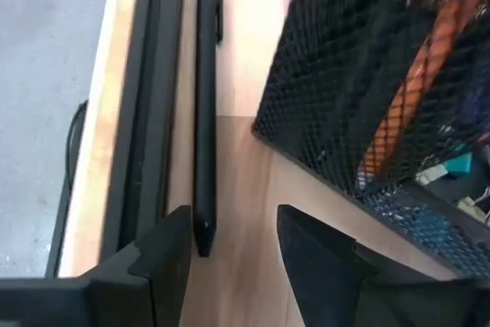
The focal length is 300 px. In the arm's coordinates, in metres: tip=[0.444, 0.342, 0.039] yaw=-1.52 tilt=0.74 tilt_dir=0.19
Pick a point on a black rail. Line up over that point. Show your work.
Black rail: at (153, 118)
Going straight down, the gripper lands at: (236, 225)
Error right in the image: about -0.033 m
Error up in the image: about 0.042 m
Image right, in the arm's axes = (cos(yaw), sin(yaw)) = (cos(-1.52), sin(-1.52)) = (0.051, -0.999)
Image up, in the arm's axes = (-sin(yaw), cos(yaw)) = (0.999, 0.051)
Move = error right * image right + error up * image up = -0.033 * (0.051, -0.999) + 0.042 * (0.999, 0.051) = (0.040, 0.035) m
Goal = tip + move = (0.444, 0.342) + (0.040, 0.035) = (0.484, 0.377) m
Distance to move = sqrt(0.040^2 + 0.035^2) = 0.053 m
Lined up to begin with (within 0.02 m)? 0.053 >= 0.02, so no
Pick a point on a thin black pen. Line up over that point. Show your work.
Thin black pen: at (204, 163)
Going straight down, the gripper lands at: (236, 225)
Error right in the image: about -0.013 m
Error up in the image: about 0.025 m
Image right, in the arm's axes = (cos(yaw), sin(yaw)) = (cos(-1.52), sin(-1.52)) = (0.051, -0.999)
Image up, in the arm's axes = (-sin(yaw), cos(yaw)) = (0.999, 0.051)
Move = error right * image right + error up * image up = -0.013 * (0.051, -0.999) + 0.025 * (0.999, 0.051) = (0.024, 0.014) m
Goal = tip + move = (0.444, 0.342) + (0.024, 0.014) = (0.468, 0.356) m
Distance to move = sqrt(0.024^2 + 0.014^2) = 0.028 m
Lined up to begin with (within 0.02 m)? 0.028 >= 0.02, so no
